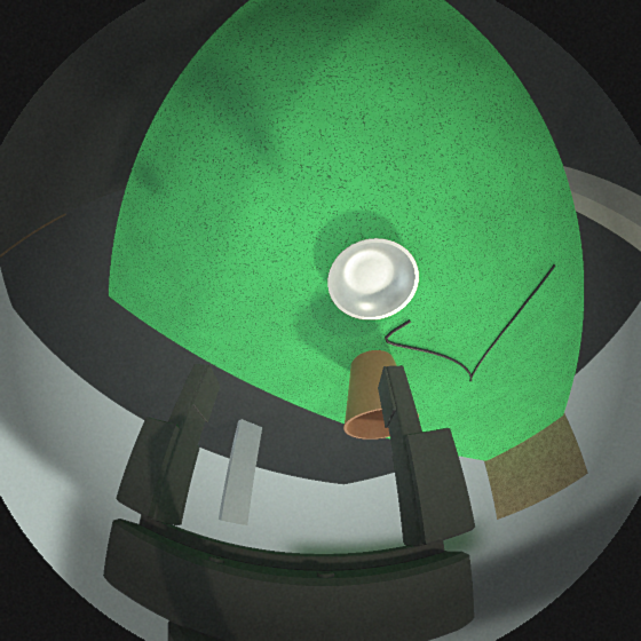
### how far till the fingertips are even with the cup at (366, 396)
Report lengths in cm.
about 5.1 cm

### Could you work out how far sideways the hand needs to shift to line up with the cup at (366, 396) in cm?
right 6.1 cm

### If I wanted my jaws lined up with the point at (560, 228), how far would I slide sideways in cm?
right 30.4 cm

